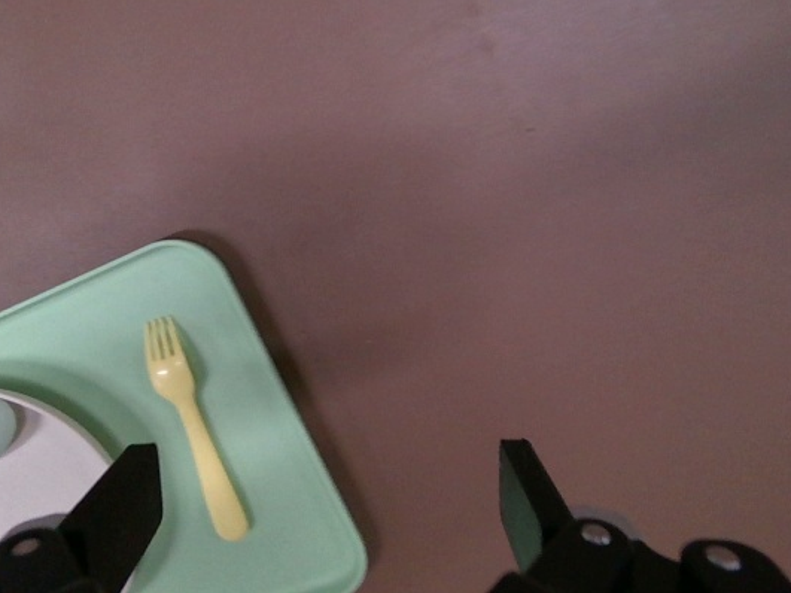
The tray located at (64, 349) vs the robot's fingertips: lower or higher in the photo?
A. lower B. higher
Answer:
B
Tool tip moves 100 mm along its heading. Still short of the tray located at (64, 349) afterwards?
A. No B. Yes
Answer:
B
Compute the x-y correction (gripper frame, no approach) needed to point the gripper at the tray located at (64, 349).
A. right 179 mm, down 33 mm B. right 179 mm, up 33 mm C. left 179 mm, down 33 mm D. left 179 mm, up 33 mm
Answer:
C
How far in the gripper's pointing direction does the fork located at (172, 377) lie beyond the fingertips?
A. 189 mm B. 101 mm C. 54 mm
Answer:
A
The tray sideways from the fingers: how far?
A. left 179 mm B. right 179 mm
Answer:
A
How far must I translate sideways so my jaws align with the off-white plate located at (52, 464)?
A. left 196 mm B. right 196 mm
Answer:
A
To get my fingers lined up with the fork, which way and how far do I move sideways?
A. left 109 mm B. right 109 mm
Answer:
A
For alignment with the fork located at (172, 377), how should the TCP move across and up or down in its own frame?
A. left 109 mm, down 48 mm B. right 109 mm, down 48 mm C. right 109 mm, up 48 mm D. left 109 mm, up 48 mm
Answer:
A
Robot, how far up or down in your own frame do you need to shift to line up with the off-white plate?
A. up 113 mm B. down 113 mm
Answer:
B
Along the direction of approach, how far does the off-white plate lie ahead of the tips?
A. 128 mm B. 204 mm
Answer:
B
